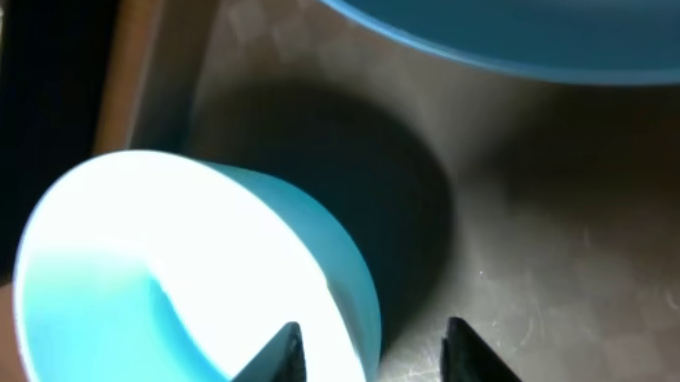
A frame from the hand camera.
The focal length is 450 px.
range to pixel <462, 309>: 5.4 in.
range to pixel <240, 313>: 6.7 in.
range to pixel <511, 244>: 5.1 in.
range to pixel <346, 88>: 5.6 in.
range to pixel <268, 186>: 4.9 in.
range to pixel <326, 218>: 5.4 in.
